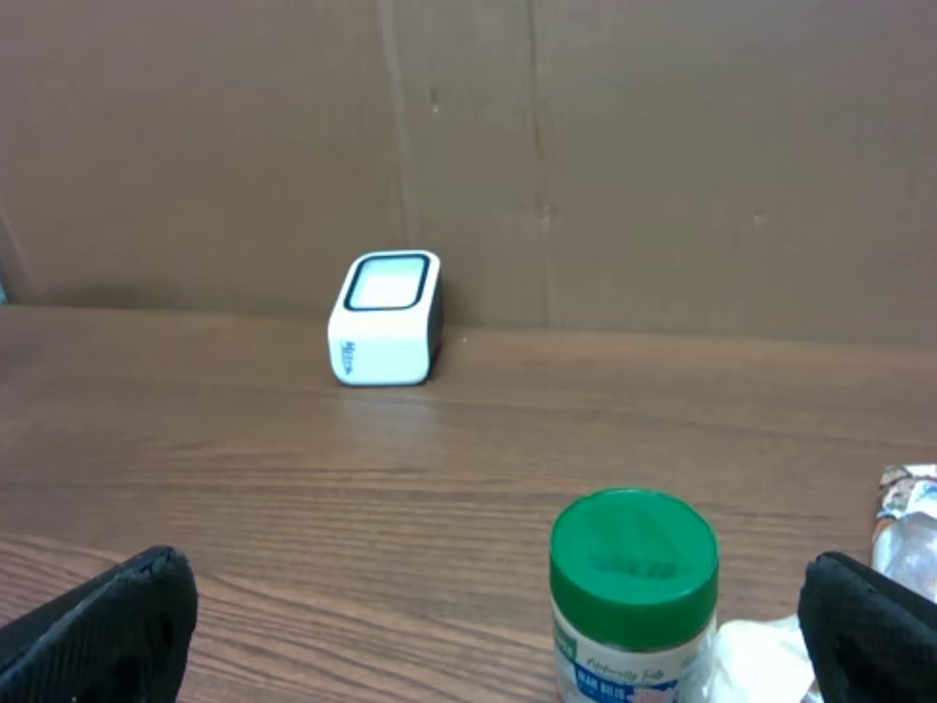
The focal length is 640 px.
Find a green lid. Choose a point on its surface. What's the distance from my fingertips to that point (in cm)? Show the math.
Where the fingertips would meet: pixel (500, 581), depth ~ 9.5 cm
Green lid: pixel (635, 547), depth ~ 24.2 cm
Ahead = object depth - fingertip depth = 24.2 - 9.5 = 14.7 cm
Right of the fingertips ~ 5.1 cm
Down from the fingertips ~ 4.2 cm
Straight-line distance = sqrt(ahead**2 + right**2 + down**2) = sqrt(14.7**2 + 5.1**2 + 4.2**2) = 16.1 cm
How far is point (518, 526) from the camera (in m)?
0.38
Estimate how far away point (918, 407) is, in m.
0.46
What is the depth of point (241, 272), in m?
0.76
